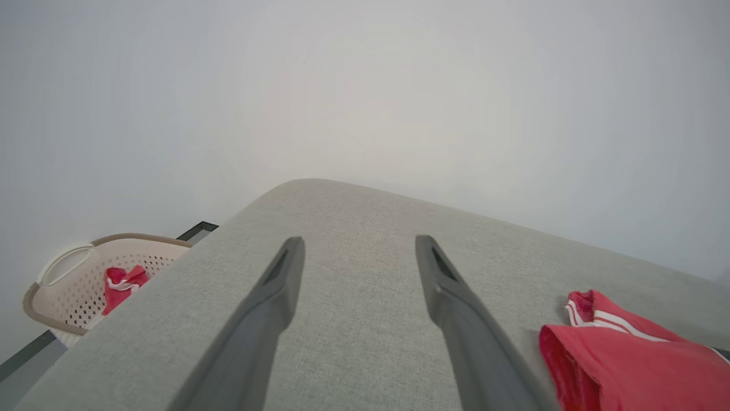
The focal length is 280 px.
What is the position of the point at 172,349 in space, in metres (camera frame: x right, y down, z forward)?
(-0.143, 0.118, 0.209)

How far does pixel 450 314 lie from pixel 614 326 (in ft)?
0.913

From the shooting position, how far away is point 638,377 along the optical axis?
0.185m

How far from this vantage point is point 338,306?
0.261 meters

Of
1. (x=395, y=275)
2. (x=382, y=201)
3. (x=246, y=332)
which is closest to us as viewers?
(x=246, y=332)

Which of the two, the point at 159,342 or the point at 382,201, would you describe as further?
the point at 382,201

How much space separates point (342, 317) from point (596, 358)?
0.203m

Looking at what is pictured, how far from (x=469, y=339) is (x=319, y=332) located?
0.198 metres

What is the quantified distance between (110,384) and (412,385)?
21.3 cm

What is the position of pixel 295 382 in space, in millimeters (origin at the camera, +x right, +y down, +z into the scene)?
(-47, 136, 199)

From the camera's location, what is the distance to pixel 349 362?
0.712 feet

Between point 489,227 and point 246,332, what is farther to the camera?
point 489,227

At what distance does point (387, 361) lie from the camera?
221 millimetres

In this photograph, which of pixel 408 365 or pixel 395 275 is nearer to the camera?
pixel 408 365

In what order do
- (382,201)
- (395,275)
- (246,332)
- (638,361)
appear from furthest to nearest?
1. (382,201)
2. (395,275)
3. (638,361)
4. (246,332)

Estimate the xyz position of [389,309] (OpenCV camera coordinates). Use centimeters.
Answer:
(2.8, 10.9, 26.6)

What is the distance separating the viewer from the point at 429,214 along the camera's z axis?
0.429 m

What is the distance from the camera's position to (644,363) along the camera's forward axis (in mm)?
195

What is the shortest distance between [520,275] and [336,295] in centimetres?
22.1

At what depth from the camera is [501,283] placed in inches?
12.30

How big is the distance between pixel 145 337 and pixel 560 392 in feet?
1.082

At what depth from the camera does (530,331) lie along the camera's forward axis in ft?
0.852

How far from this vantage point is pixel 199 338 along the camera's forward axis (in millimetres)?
218
